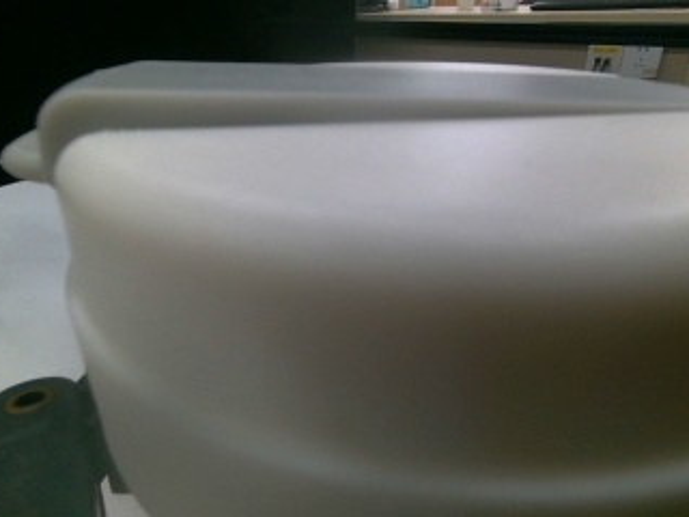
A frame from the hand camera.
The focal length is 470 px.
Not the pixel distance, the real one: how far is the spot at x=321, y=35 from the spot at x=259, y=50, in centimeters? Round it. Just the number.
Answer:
20
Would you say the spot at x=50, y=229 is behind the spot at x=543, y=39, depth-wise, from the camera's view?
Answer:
no
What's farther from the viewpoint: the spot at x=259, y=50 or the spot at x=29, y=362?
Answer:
spot at x=259, y=50
